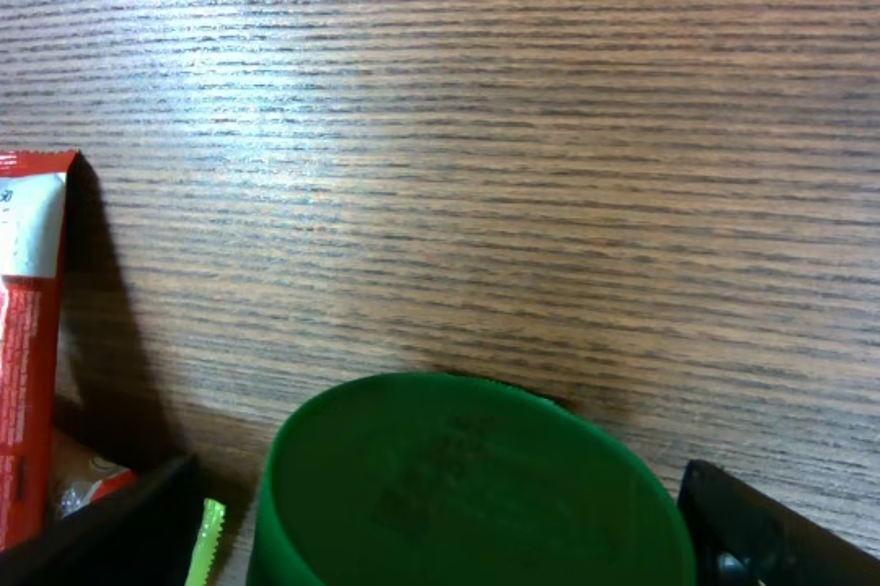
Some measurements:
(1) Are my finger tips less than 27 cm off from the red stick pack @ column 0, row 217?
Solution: yes
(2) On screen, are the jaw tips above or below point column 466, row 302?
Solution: below
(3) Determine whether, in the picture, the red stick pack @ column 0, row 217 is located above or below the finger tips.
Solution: above
